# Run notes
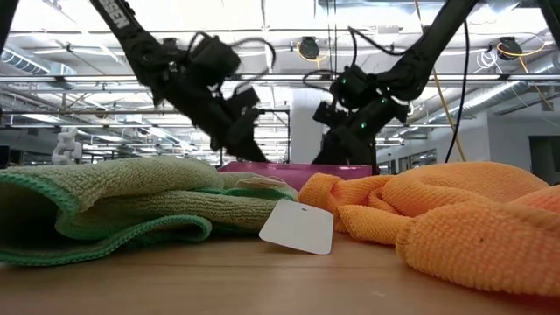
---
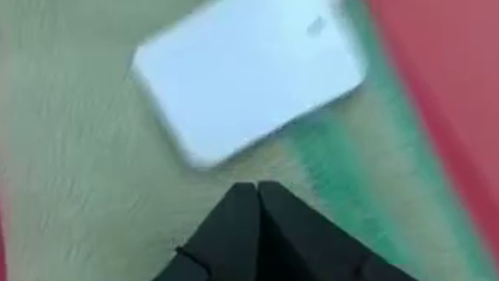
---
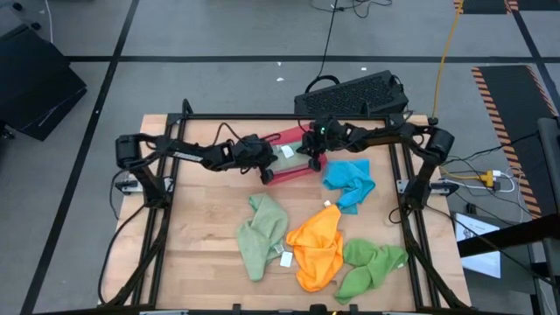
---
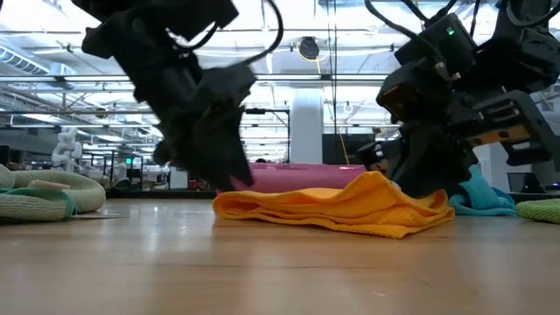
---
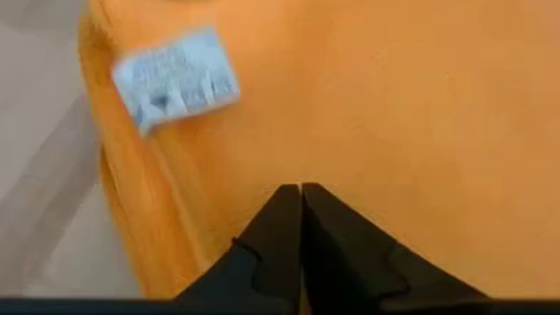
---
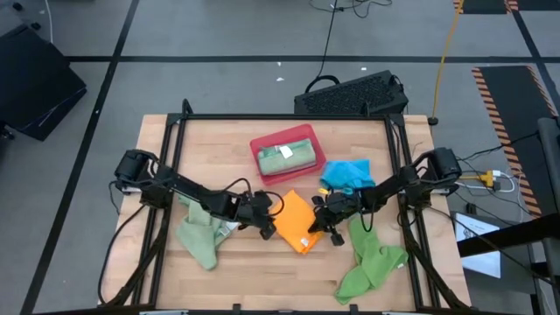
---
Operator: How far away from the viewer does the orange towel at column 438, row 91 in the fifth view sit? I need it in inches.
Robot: 5.3
